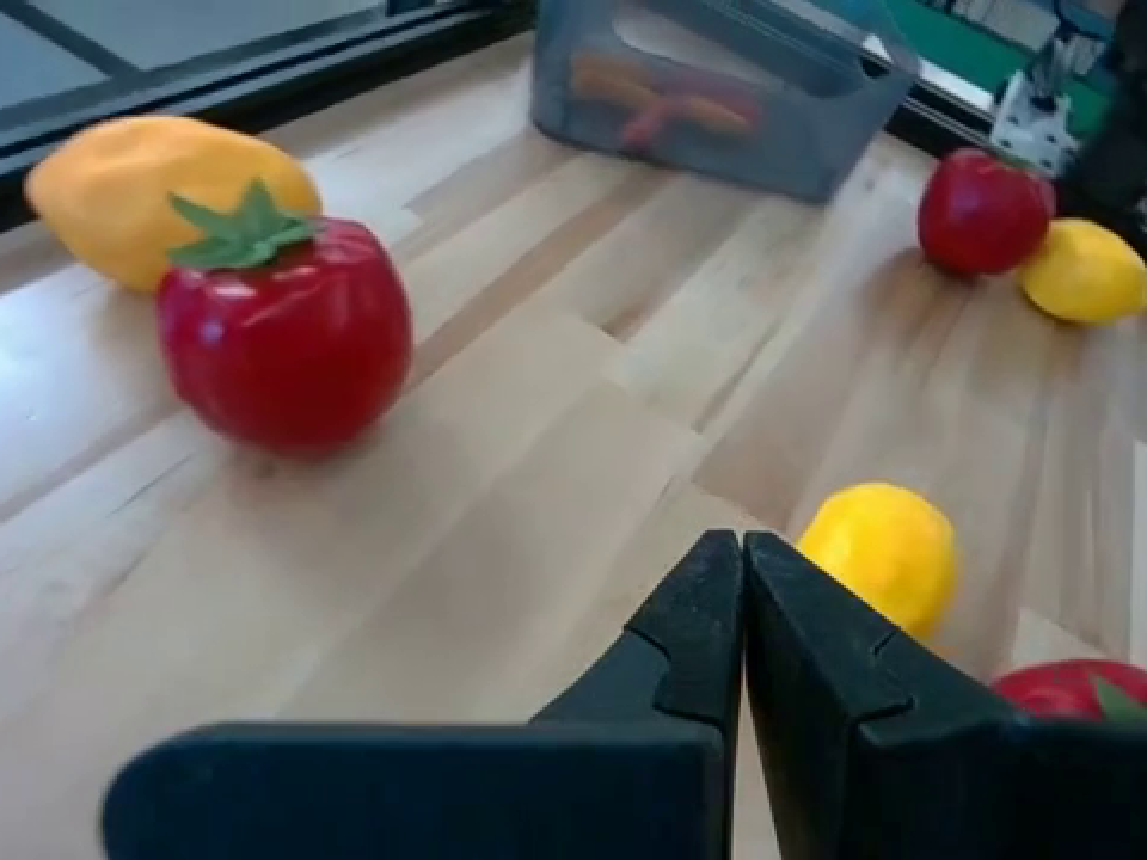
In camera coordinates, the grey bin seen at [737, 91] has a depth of 15 inches.
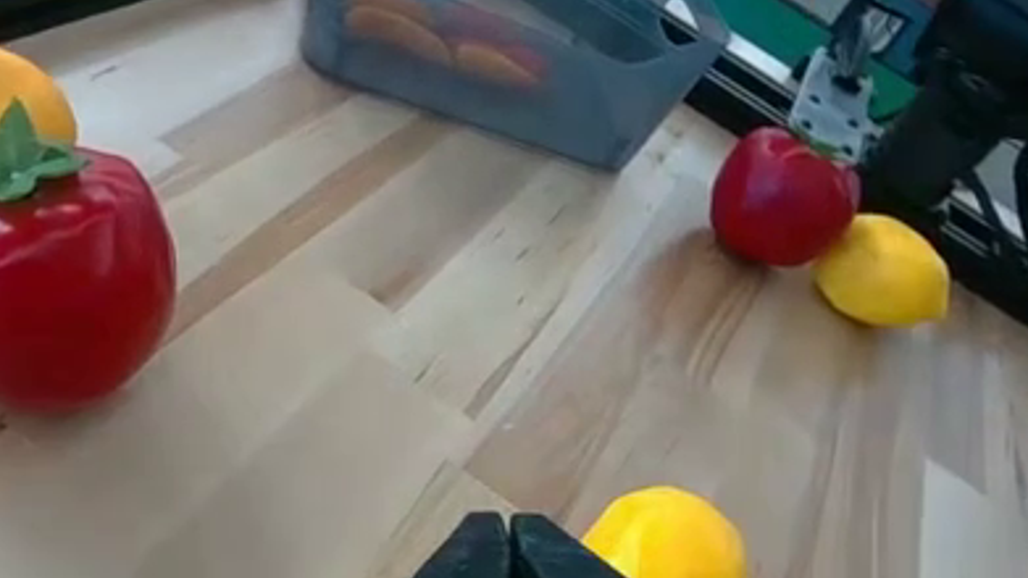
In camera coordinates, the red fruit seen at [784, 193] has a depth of 16 inches.
